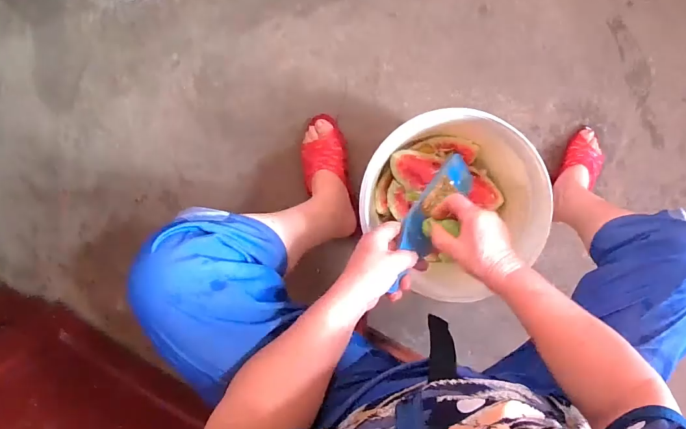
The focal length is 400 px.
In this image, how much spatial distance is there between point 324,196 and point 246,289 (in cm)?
27.6

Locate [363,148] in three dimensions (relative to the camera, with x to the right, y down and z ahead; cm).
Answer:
(3.8, -12.7, 77.3)

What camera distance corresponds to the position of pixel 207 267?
40.3 centimetres

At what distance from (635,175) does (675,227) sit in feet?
1.540

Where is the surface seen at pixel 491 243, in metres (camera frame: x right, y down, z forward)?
(0.161, 0.032, 0.415)

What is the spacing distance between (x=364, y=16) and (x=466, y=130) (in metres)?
0.319

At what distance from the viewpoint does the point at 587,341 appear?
32.3 centimetres

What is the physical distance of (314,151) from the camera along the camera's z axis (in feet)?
2.383

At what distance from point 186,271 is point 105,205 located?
2.170 ft

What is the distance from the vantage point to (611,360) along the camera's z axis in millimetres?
297

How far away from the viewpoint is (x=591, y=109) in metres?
0.729

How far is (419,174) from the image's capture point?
0.663 m

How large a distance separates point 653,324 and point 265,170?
0.718m

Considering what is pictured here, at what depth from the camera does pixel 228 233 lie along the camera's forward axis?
1.513ft

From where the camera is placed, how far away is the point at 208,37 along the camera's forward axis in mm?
799

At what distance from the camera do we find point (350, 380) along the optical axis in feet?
1.416

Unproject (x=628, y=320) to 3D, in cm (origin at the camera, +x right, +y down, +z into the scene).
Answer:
(30.7, 12.4, 34.8)

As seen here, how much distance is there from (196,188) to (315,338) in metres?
0.555

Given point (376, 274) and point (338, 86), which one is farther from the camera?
point (338, 86)
